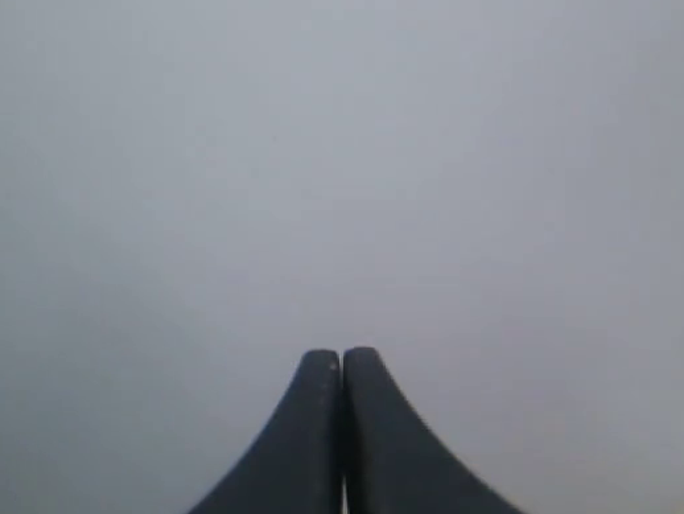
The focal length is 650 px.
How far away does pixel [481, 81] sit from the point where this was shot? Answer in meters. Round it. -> 0.51
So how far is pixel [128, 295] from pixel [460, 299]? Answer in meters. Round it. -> 0.28
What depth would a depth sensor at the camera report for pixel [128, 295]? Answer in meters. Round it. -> 0.54
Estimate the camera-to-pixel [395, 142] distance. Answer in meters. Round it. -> 0.52
